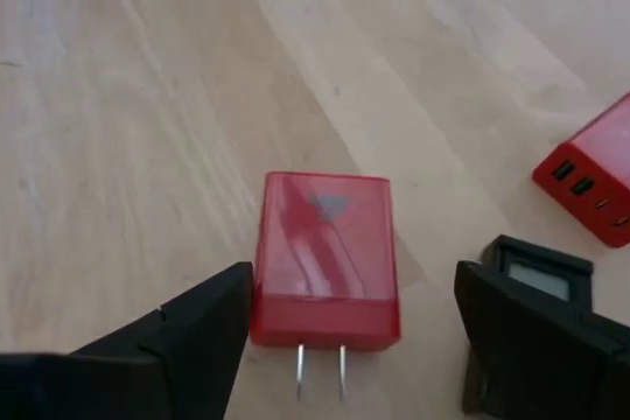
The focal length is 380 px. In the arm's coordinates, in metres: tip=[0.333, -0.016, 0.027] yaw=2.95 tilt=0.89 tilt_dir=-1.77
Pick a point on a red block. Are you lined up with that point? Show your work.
Red block: pixel (327, 286)
Going straight down, the gripper lands at: (351, 285)
Offset right in the picture ≈ -0.007 m
Offset up in the picture ≈ 0.000 m
Picture right, in the arm's axes = (cos(yaw), sin(yaw)) = (cos(2.95), sin(2.95)) = (-0.982, 0.190)
Picture up, in the arm's axes = (-sin(yaw), cos(yaw)) = (-0.190, -0.982)
Move = offset right × picture right + offset up × picture up = -0.007 × (-0.982, 0.190) + 0.000 × (-0.190, -0.982) = (0.007, -0.001) m
Goal = tip + move = (0.333, -0.016) + (0.007, -0.001) = (0.340, -0.017) m
Length of the move = √(0.007² + (-0.001)²) = 0.007 m
Lined up (within 0.02 m)? 0.007 < 0.02, so yes
